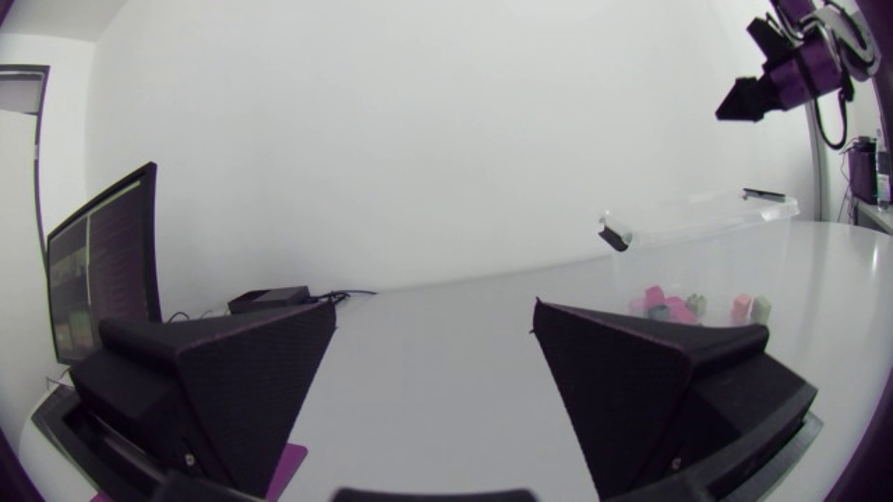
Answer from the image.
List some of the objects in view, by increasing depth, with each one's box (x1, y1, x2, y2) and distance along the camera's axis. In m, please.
- purple flat object: [89, 443, 308, 502]; 0.257 m
- pink block: [673, 307, 699, 325]; 0.276 m
- pink block: [645, 286, 664, 308]; 0.280 m

